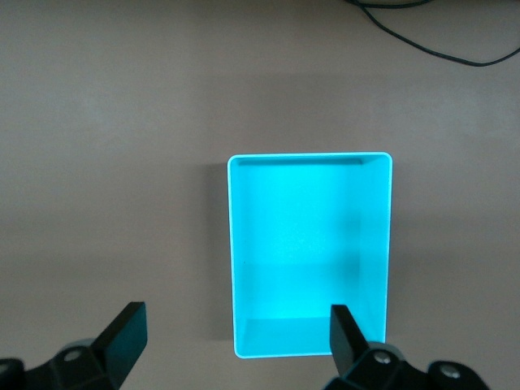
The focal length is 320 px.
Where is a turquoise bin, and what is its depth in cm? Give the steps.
Pixel: (309, 213)
Edges: (309, 154), (314, 354)
Span in pixels = √((314 - 309)² + (354 - 154)²) = 200 px
Actual span ≈ 32.2 cm
Distance from the camera = focal length · actual span / span in pixels = 320 · 32.2 / 200 = 51.5 cm
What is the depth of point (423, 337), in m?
0.597
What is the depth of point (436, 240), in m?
0.573
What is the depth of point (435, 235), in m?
0.572
